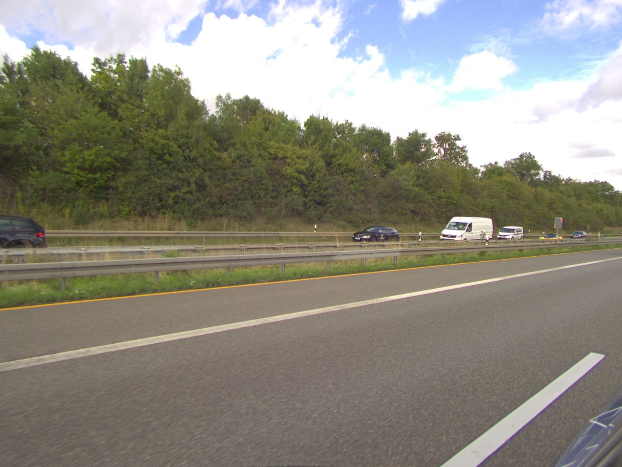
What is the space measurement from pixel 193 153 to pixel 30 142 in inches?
395

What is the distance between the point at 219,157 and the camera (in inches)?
1308

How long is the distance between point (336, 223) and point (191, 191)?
13.9m

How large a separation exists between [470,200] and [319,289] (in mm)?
55705

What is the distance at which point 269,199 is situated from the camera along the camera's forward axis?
31.8 m

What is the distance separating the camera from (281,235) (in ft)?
97.1

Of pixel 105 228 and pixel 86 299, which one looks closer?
pixel 86 299

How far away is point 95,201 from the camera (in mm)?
24036

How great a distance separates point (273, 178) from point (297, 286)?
2482cm

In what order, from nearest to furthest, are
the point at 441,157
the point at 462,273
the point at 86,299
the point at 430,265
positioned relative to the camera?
1. the point at 86,299
2. the point at 462,273
3. the point at 430,265
4. the point at 441,157

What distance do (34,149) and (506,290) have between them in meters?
26.8

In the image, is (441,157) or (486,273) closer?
(486,273)

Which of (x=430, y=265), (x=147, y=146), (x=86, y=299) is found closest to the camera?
(x=86, y=299)

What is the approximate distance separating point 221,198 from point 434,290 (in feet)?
72.9

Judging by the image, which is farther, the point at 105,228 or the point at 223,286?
the point at 105,228

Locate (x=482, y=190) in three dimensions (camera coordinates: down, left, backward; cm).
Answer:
(-643, -2641, -6103)

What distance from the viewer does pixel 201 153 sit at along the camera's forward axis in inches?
1145

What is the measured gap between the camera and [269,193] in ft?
104

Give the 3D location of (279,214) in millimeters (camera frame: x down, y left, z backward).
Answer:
(-1574, 2702, -33133)

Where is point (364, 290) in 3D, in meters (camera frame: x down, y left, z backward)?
(1.31, -1.26, -9.29)

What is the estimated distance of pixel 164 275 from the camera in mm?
11376

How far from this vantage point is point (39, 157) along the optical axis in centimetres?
2220

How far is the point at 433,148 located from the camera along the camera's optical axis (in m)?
61.3
